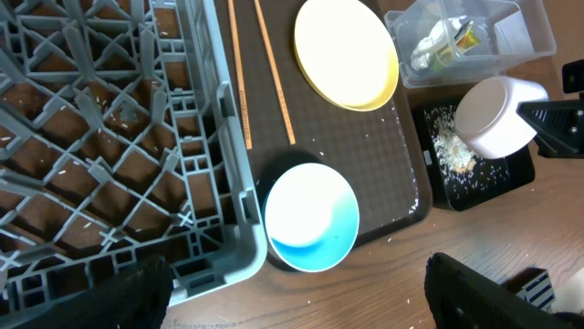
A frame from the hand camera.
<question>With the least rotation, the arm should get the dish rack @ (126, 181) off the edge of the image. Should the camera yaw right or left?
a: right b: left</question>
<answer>a</answer>
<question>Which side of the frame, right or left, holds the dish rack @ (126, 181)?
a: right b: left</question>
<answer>b</answer>
